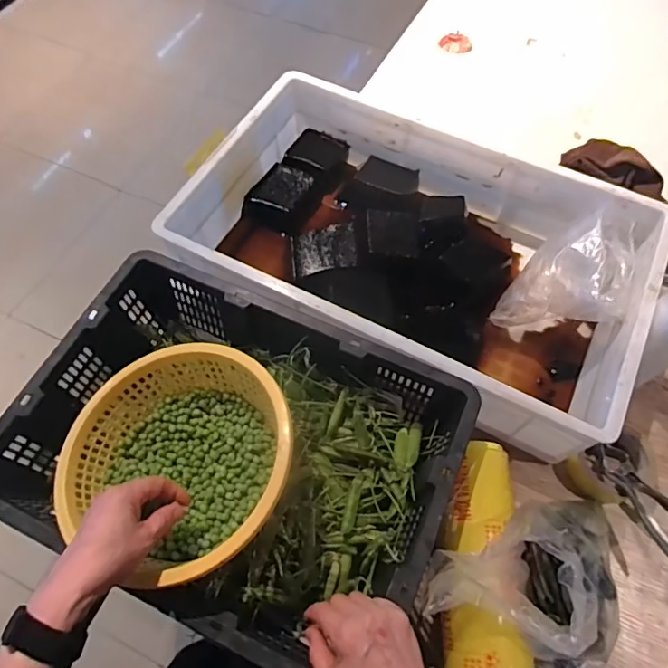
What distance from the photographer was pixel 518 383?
29.42 inches

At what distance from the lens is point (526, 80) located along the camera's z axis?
0.960 metres

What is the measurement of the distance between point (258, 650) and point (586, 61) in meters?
1.107

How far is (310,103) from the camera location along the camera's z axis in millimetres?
870

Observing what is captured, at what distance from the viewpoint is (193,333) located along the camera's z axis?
0.762m

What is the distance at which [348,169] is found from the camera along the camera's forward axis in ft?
3.073

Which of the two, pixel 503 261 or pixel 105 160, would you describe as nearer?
pixel 503 261

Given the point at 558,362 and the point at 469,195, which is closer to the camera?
the point at 558,362

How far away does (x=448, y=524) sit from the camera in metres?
0.594

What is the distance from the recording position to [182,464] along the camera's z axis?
0.586m

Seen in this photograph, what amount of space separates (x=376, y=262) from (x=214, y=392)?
1.058ft

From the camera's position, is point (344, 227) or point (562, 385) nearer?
point (562, 385)

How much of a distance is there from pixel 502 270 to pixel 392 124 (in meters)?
0.290

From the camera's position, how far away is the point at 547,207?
78.5 centimetres

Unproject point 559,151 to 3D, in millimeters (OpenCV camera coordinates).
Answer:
(375, -303, 849)

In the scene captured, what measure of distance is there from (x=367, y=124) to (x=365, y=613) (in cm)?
70.9

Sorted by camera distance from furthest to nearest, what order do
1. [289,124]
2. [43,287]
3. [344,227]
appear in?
[43,287] > [289,124] > [344,227]

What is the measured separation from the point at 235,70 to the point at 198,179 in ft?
5.927

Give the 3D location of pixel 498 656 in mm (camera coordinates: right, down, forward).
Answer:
(169, 331, 525)

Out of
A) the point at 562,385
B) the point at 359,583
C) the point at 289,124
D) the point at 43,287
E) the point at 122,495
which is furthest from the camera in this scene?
the point at 43,287

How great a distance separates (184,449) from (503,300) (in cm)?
48.4

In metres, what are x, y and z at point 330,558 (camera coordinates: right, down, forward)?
(-0.004, 0.256, 0.582)

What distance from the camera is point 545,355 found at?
0.761 metres
